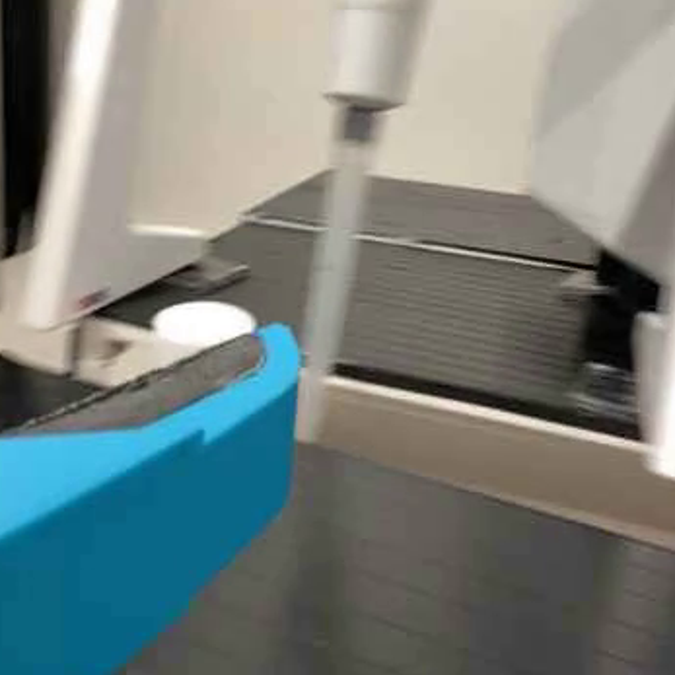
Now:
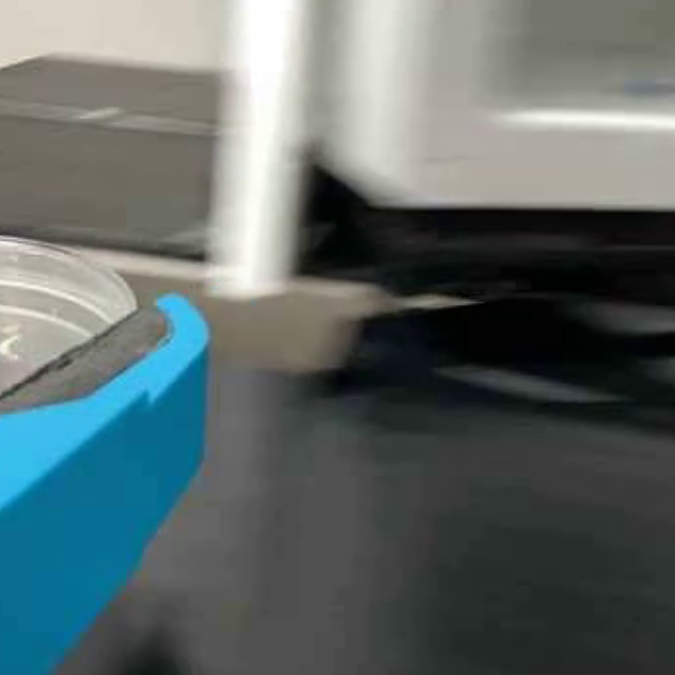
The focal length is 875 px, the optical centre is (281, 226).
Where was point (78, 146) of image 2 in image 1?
[409, 275]
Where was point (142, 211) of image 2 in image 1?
[509, 354]
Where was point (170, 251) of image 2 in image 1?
[562, 405]
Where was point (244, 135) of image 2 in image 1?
out of view
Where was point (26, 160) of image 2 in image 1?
[368, 288]
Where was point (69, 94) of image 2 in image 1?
[371, 216]
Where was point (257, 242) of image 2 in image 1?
out of view
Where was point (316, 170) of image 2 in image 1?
out of view
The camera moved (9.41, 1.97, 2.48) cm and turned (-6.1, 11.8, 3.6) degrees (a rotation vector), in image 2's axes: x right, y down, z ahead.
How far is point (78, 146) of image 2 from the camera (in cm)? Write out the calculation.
Match in image 1: (409, 275)
Lens distortion: small
With the camera's turn undone = (409, 275) rotated by (6.1, -11.8, -3.6) degrees = (228, 179)
Disparity in x = 228 - 78 = 150 px
Pixels from centre = 228 - 281 = -53 px
Depth = (focal length × move right - pixels from centre × move ahead) / disparity = (875 × 9.41 - (-53) × 2.48) / 150 = (8233.75 - (-131.44)) / 150 = 8365.19 / 150 = 55.8 cm
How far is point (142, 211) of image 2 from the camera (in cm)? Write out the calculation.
Match in image 1: (509, 354)
Lens distortion: small
With the camera's turn undone = (509, 354) rotated by (6.1, -11.8, -3.6) degrees = (327, 249)
Disparity in x = 327 - 142 = 185 px
Pixels from centre = 327 - 281 = 46 px
Depth = (focal length × move right - pixels from centre × move ahead) / disparity = (875 × 9.41 - 46 × 2.48) / 185 = (8233.75 - 114.08) / 185 = 8119.67 / 185 = 43.9 cm
